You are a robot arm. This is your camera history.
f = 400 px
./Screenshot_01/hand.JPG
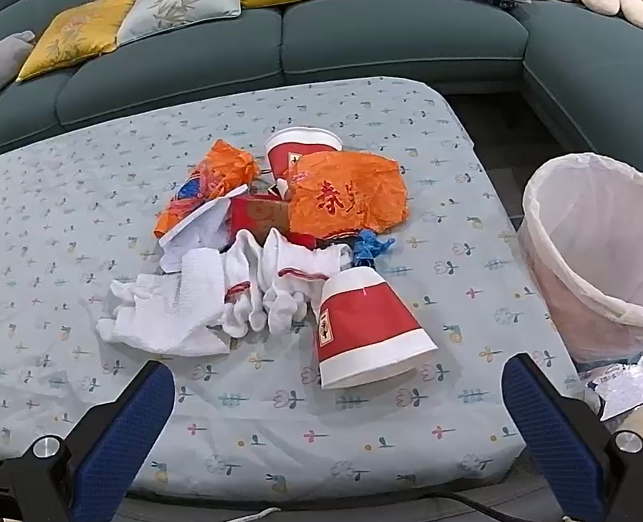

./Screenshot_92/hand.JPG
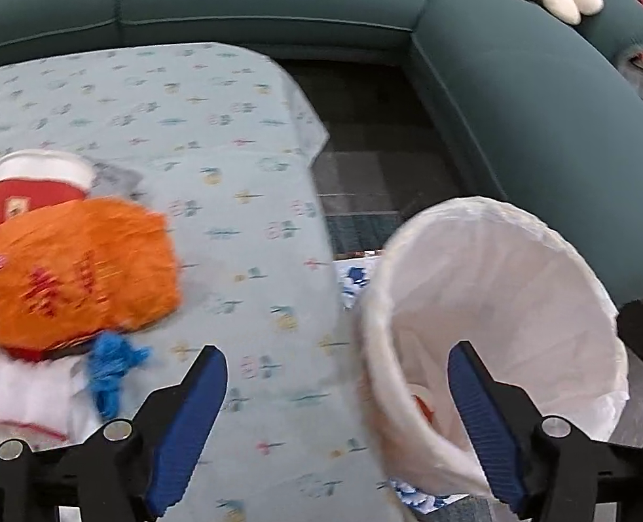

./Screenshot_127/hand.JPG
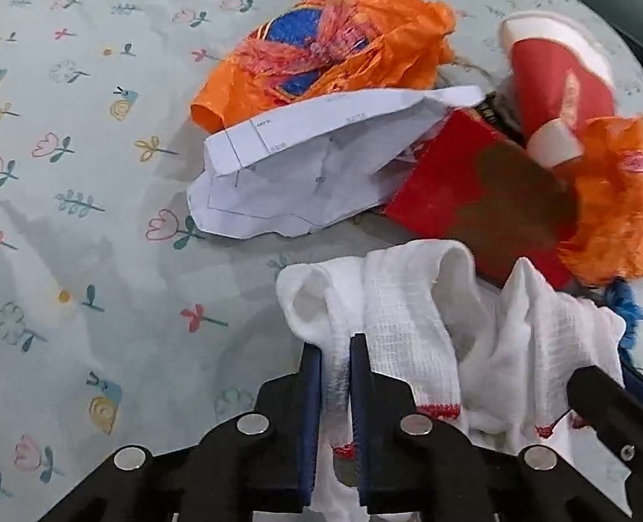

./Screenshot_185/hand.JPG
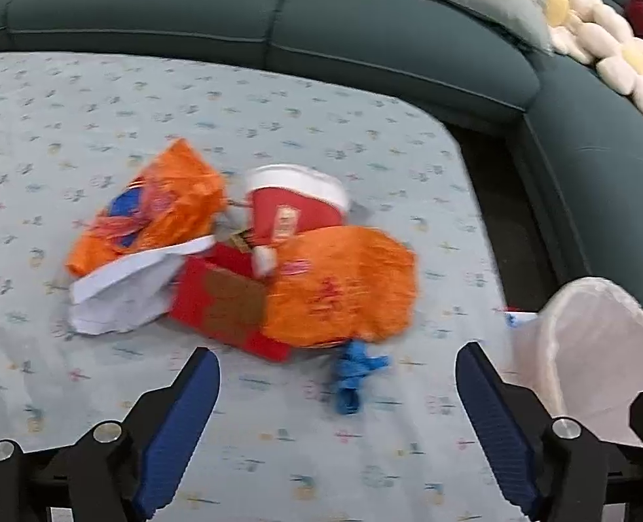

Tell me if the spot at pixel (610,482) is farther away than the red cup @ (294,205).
no

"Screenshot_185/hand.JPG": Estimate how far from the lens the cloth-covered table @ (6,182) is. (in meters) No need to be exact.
0.30

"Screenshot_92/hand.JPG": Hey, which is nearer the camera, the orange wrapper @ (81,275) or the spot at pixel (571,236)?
orange wrapper @ (81,275)

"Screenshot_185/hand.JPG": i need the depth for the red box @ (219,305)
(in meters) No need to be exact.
0.27

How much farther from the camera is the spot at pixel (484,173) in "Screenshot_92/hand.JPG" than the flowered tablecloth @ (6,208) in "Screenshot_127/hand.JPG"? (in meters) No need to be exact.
0.51

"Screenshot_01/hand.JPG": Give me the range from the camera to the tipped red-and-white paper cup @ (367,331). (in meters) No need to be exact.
0.30

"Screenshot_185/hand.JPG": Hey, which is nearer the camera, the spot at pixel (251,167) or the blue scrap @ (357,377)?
blue scrap @ (357,377)

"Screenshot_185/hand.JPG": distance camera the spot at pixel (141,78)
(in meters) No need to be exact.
0.43

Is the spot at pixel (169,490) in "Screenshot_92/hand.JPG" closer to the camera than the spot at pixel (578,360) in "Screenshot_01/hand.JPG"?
yes

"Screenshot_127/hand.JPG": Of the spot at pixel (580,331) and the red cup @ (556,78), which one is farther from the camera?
red cup @ (556,78)

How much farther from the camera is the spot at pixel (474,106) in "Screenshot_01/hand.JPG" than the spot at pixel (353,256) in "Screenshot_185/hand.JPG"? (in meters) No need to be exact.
1.01

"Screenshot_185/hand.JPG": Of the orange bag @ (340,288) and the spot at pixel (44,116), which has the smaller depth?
orange bag @ (340,288)

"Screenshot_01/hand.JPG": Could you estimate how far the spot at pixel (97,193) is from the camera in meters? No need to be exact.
0.51

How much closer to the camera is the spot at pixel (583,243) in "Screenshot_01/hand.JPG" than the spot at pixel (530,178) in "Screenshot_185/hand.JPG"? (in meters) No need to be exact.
0.44

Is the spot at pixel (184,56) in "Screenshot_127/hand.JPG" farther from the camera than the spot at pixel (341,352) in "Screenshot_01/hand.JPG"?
no

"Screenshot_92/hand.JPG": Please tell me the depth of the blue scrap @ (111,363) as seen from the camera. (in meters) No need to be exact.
0.22

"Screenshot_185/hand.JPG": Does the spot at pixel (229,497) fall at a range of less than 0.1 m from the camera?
no

